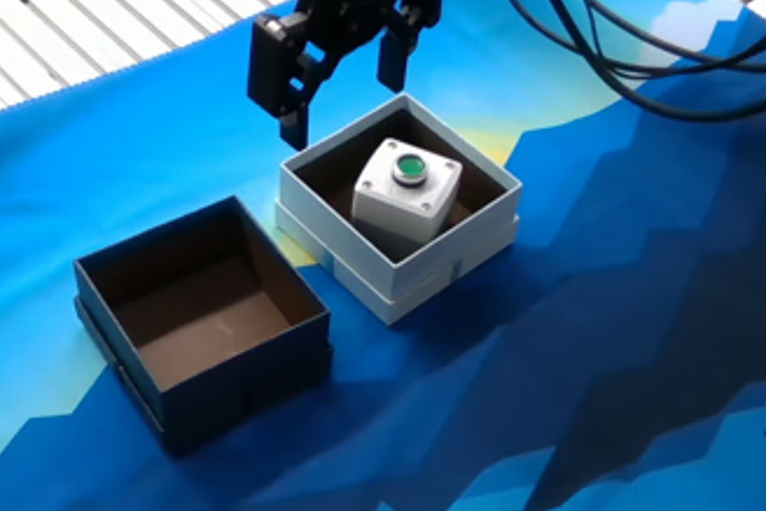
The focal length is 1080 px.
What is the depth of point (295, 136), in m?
0.713
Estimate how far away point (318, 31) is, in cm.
65.7
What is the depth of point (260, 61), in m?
0.658
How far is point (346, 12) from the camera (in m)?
0.659
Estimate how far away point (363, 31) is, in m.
0.685
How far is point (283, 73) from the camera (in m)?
0.655
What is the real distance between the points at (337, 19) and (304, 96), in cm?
5.2
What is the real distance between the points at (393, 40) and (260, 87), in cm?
11.6
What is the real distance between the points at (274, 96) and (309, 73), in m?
0.029
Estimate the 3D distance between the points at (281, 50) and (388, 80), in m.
0.140
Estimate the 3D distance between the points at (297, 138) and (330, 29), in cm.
8.1
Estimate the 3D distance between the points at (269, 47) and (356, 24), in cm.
5.8
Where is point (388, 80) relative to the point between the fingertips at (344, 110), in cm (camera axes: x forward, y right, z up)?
1.6, 3.2, 2.5
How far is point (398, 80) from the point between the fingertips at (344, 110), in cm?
4.5
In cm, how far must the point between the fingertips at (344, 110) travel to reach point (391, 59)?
4.8
